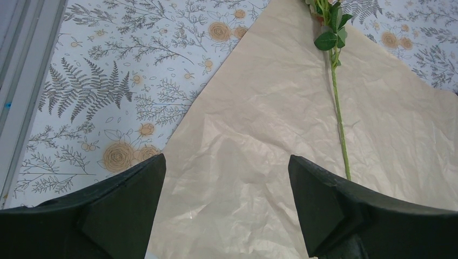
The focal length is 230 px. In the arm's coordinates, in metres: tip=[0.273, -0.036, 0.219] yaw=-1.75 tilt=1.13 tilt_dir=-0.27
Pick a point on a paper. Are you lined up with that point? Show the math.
Paper: at (260, 118)
Spot straight below the gripper: (201, 177)
Offset right in the image ≈ 0.093 m
Offset up in the image ≈ 0.097 m
Image right, in the arm's axes = (cos(yaw), sin(yaw)) = (cos(-1.75), sin(-1.75)) = (-0.178, -0.984)
Image up, in the arm's axes = (-sin(yaw), cos(yaw)) = (0.984, -0.178)
Move = offset right · image right + offset up · image up = 0.093 · (-0.178, -0.984) + 0.097 · (0.984, -0.178) = (0.079, -0.109) m
Goal = tip + move = (0.273, -0.036) + (0.079, -0.109) = (0.352, -0.145) m
Length of the move = √(0.079² + (-0.109)²) = 0.135 m
Lined up (within 0.02 m)? 0.135 ≥ 0.02, so no
